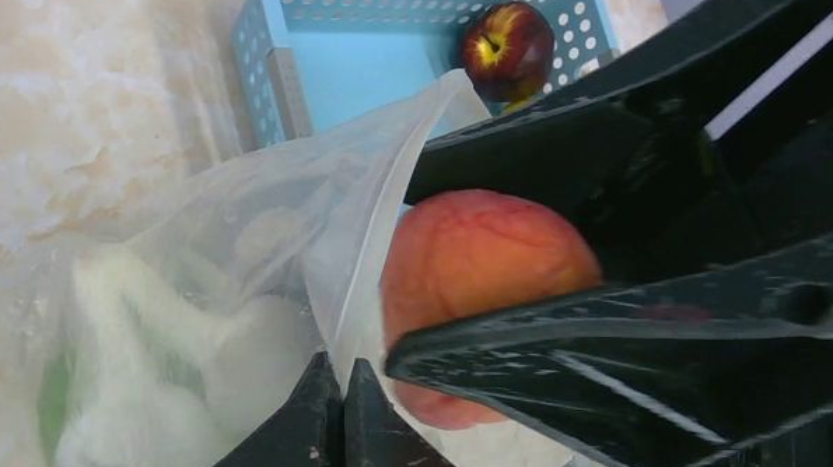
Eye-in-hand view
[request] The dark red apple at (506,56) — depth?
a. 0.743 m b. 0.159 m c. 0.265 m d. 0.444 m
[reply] d.
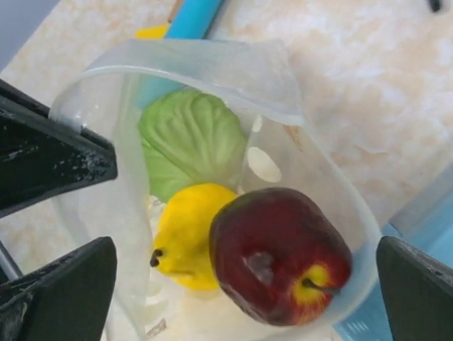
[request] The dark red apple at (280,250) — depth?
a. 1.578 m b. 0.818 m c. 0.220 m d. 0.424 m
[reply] c.
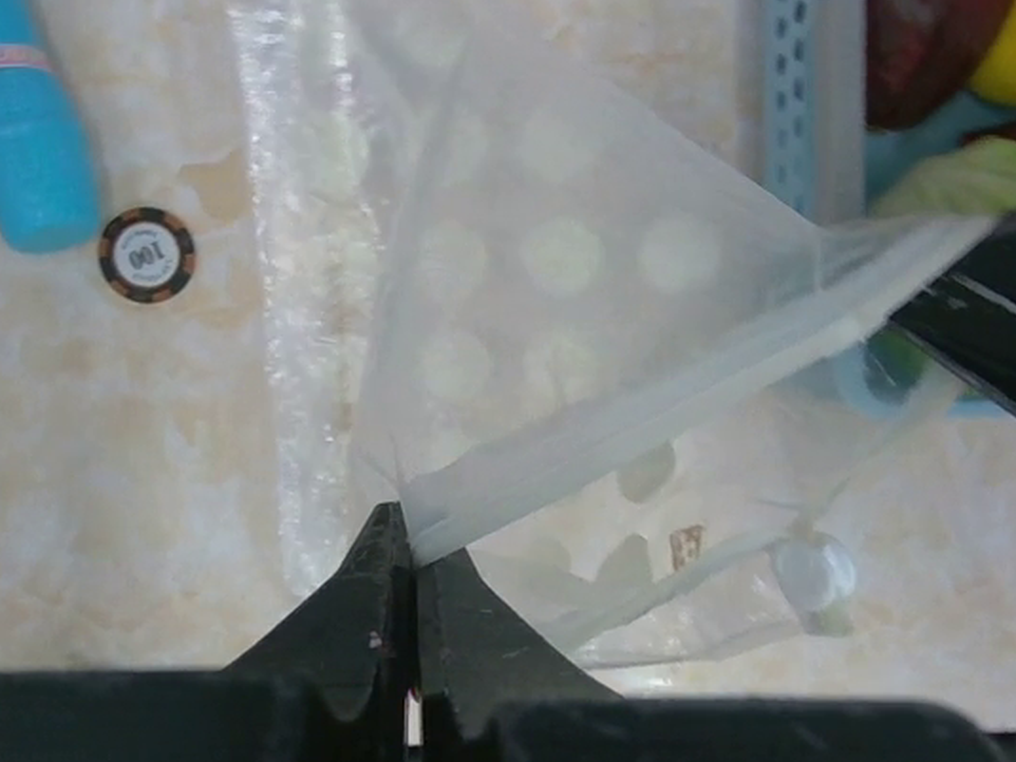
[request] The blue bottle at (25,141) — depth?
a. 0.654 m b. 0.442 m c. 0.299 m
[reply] c.
